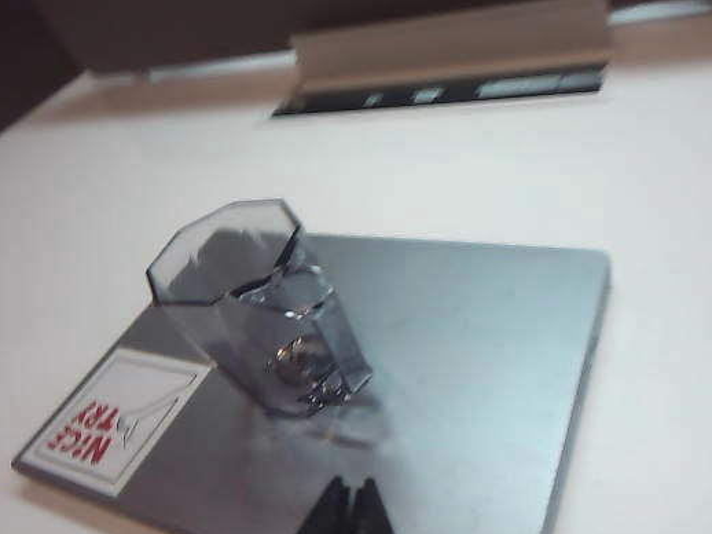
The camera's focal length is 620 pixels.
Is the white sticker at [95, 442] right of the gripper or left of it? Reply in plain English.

To reach the white sticker at [95, 442], the hand has to go left.

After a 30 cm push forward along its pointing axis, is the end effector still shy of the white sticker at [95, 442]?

No

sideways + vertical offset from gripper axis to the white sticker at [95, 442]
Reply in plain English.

Aligning the claw with the white sticker at [95, 442] in the gripper's own frame takes 18.8 cm to the left and 21.1 cm down.

